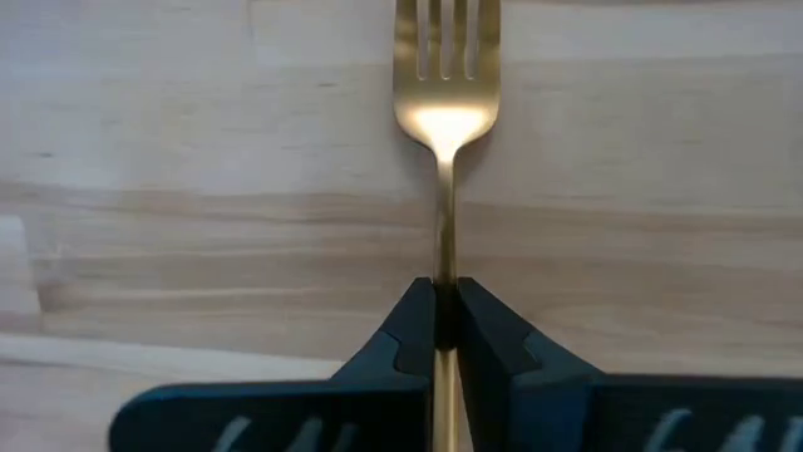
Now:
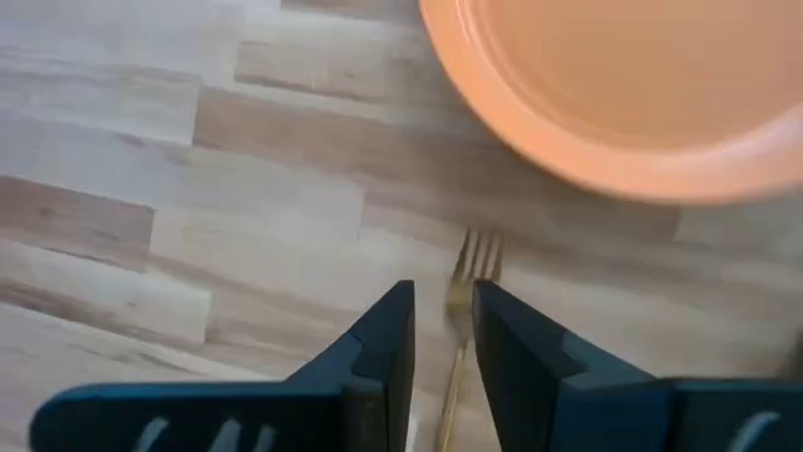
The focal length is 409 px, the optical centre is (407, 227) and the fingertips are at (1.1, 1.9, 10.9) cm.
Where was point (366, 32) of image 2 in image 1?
out of view
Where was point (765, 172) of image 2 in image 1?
out of view
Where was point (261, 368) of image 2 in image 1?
[147, 335]
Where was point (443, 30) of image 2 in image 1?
out of view
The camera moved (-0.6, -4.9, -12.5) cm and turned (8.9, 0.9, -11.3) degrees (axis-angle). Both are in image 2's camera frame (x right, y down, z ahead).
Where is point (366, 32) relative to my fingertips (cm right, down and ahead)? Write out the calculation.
Match in image 1: out of view, so can't triangulate
Depth ≈ 23.8 cm
Right of the camera ≈ -2.4 cm
Down from the camera ≈ -11.5 cm
From the fingertips = (right, down, depth) - fingertips = (-2.4, -11.5, 23.8) - (1.1, 1.9, 10.9) = (-3.5, -13.4, 12.9) cm
Would the fingertips close on that exact spot? no
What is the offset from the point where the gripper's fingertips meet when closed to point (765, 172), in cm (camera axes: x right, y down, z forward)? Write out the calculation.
Match in image 1: out of view, so can't triangulate
Depth ≈ 18.9 cm
Right of the camera ≈ 16.8 cm
Down from the camera ≈ -2.6 cm
From the fingertips = (right, down, depth) - fingertips = (16.8, -2.6, 18.9) - (1.1, 1.9, 10.9) = (15.7, -4.5, 8.0) cm
Would the fingertips close on that exact spot? no
